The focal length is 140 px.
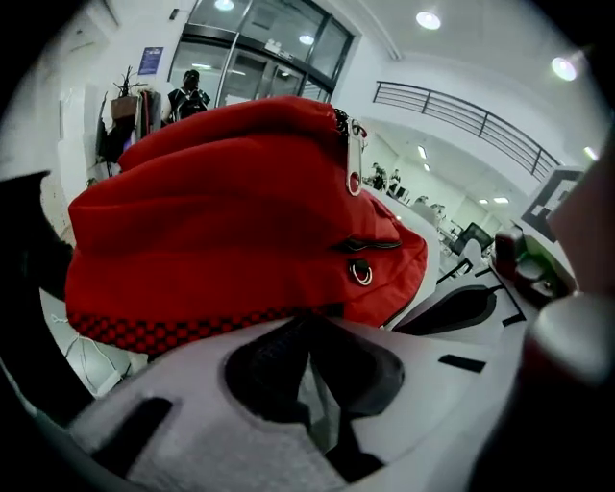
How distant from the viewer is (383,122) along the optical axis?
311.7 centimetres

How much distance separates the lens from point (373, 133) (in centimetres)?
406.7

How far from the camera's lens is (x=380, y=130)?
3.83 m

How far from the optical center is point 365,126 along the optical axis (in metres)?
3.72
